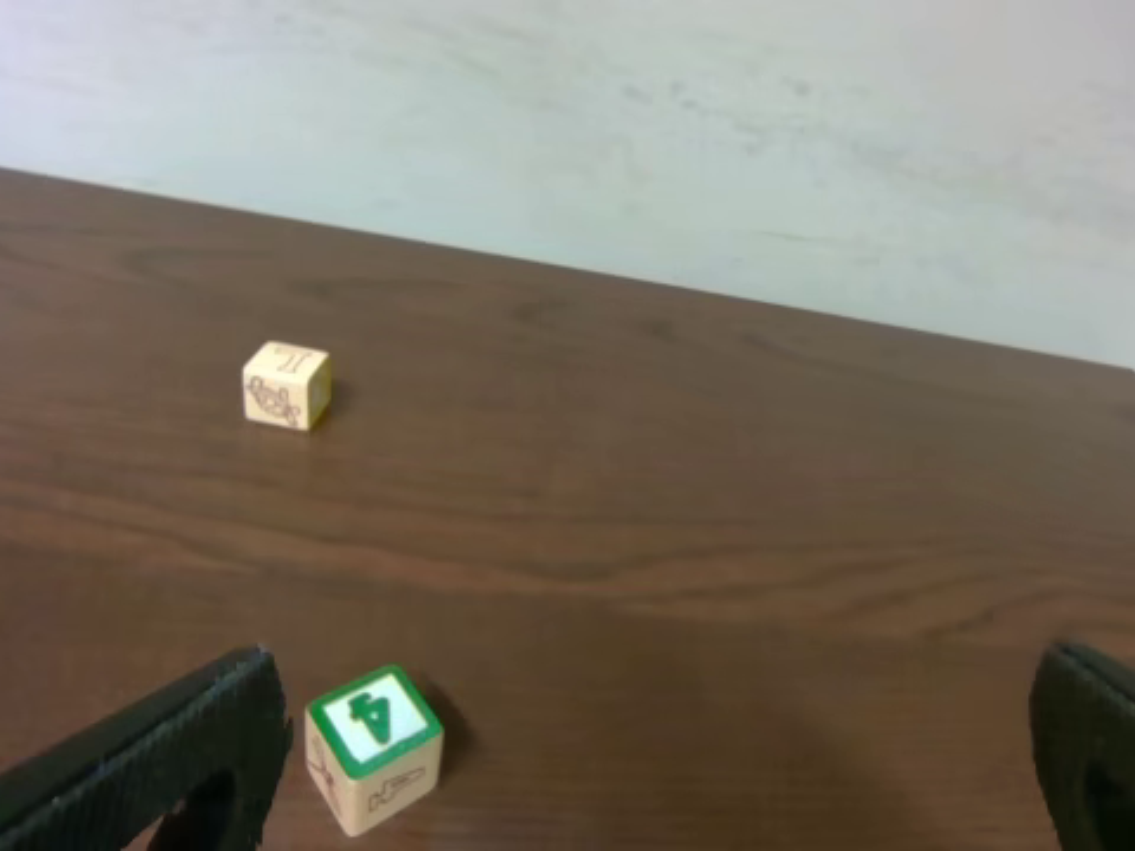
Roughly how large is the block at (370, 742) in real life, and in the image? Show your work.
True span ≈ 4.1 cm
Edges: (339, 688), (407, 804)
Span in pixels = sqrt((407 - 339)^2 + (804 - 688)^2) = 134 px
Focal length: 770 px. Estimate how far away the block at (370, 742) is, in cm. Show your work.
Depth = focal length * true span / span in pixels = 770 * 4.1 / 134 = 23.6 cm
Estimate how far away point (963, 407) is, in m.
0.552
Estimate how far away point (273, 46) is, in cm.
53.2
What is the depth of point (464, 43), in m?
0.537
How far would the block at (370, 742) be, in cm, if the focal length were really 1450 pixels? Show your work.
Depth = focal length * true span / span in pixels = 1450 * 4.1 / 134 = 44.4 cm
